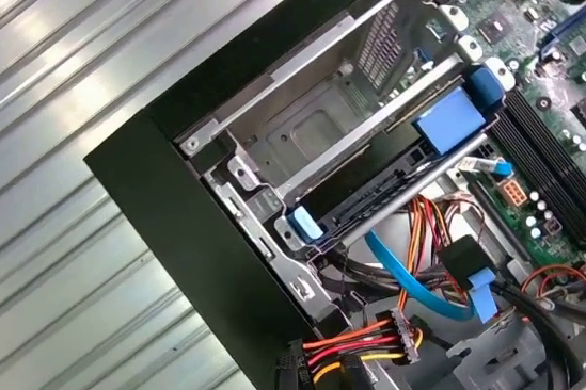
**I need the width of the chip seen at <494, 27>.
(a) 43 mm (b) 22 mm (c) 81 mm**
b

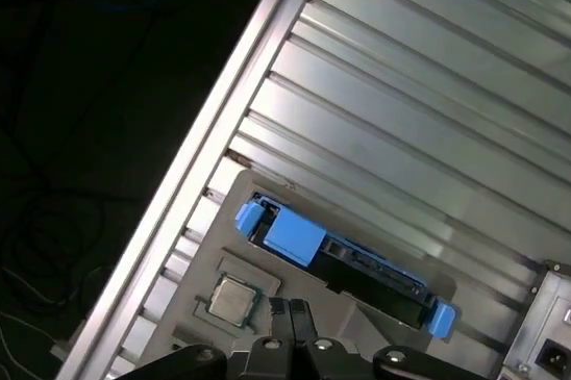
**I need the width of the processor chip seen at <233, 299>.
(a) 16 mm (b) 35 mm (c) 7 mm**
b

